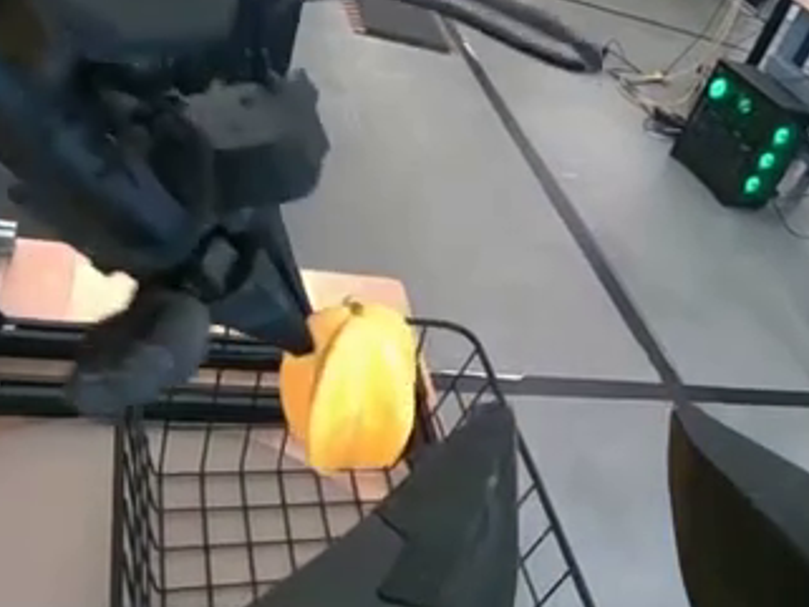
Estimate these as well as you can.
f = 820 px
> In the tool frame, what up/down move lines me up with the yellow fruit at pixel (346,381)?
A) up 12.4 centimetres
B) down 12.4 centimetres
B)
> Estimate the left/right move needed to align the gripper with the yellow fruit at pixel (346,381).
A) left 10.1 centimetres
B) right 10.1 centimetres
A)
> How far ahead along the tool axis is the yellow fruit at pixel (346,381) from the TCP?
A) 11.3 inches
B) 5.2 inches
A)
